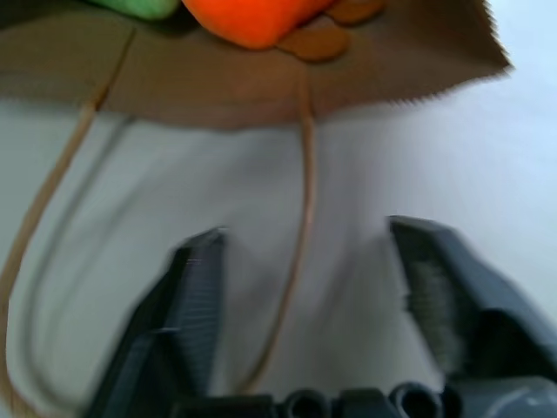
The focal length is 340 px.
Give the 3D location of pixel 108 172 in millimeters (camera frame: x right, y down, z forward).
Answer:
(-57, -13, 116)

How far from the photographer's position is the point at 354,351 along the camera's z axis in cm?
9.2

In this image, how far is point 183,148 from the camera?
122 mm

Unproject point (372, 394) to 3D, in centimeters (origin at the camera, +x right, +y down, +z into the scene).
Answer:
(1.7, 3.3, 6.1)

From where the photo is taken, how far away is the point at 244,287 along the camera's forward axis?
0.10 metres

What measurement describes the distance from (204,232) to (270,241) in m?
0.02

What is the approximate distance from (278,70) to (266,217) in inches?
2.47

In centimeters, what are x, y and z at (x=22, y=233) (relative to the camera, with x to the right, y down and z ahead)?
(-7.9, 0.7, 10.6)

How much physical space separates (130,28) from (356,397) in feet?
0.53

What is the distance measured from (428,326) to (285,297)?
0.04 meters

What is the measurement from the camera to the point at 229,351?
0.09m

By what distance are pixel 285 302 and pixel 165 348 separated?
4.1 centimetres

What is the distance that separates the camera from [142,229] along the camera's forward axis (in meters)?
0.11

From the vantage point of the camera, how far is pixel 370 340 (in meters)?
0.09

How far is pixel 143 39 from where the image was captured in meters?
0.14

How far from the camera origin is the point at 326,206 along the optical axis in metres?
0.11

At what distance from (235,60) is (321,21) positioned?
0.04 metres

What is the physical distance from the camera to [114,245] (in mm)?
107

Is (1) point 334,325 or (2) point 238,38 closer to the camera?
(1) point 334,325

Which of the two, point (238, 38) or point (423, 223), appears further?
point (238, 38)
